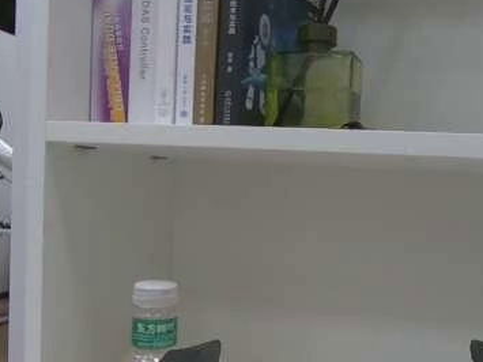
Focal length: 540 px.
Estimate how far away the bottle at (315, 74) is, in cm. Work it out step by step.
Actual size ≈ 9.3 cm
Endpoints: (268, 72), (361, 77)
Size in the image = √((361 - 268)² + (77 - 72)²) = 93 px
Depth = focal length · actual size / size in the image = 540 · 9.3 / 93 = 54.0 cm
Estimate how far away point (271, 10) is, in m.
0.531
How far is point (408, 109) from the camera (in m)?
0.632
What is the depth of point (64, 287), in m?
0.509
